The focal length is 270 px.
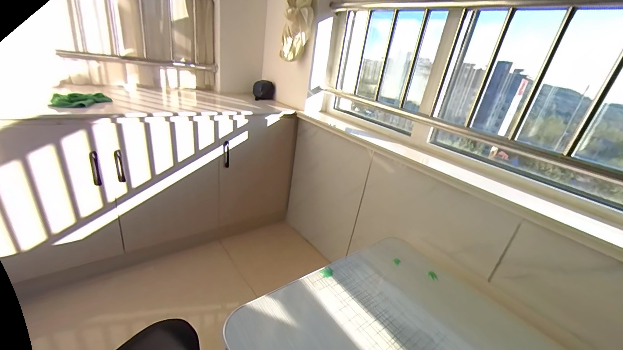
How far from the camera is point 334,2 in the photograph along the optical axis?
3.962 feet

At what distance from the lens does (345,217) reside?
4.399 feet

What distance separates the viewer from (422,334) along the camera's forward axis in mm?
559

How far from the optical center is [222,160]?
127.9cm

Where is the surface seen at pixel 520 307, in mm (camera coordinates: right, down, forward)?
(601, 379, 762)

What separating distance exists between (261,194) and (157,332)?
41.25 inches

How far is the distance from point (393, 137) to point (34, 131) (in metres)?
1.253

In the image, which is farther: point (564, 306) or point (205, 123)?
point (205, 123)

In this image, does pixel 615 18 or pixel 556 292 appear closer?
pixel 615 18

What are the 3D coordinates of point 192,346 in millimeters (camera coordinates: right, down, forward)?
(-219, 316, 489)

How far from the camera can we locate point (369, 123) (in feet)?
4.248

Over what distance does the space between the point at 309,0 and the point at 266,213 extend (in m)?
1.111

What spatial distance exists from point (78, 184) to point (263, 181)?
0.787 metres

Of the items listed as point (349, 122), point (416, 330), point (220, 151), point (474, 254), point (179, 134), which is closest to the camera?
point (416, 330)

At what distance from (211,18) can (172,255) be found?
1.266 metres

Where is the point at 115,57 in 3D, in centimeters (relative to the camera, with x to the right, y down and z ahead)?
(-86.5, -51.8, 117.3)

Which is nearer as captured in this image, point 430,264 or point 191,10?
point 430,264

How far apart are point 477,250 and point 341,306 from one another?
0.526m

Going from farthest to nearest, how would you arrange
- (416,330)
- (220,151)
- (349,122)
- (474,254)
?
(349,122), (220,151), (474,254), (416,330)

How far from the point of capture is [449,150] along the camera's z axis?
3.357 feet

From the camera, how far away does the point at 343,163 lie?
1297 millimetres

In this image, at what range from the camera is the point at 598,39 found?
2.057 feet

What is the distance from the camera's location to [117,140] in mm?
969
